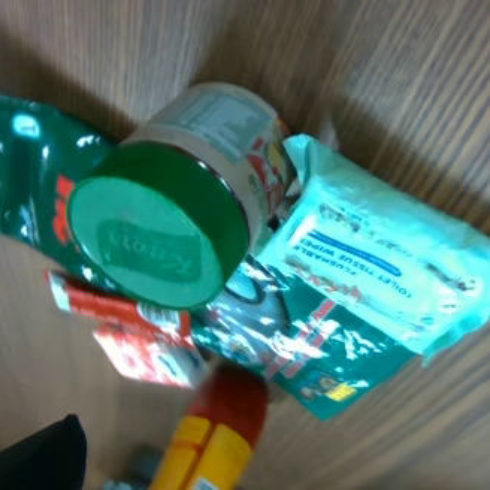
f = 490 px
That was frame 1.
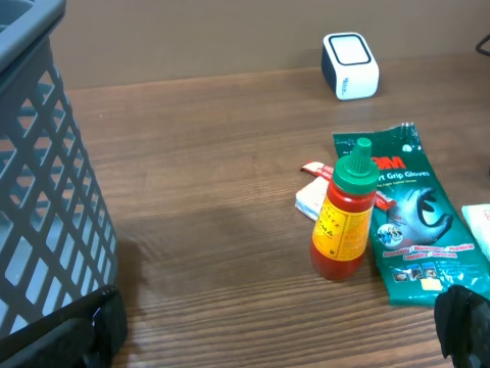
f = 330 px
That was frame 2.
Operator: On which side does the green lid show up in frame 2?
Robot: right
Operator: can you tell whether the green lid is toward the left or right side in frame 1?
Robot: left
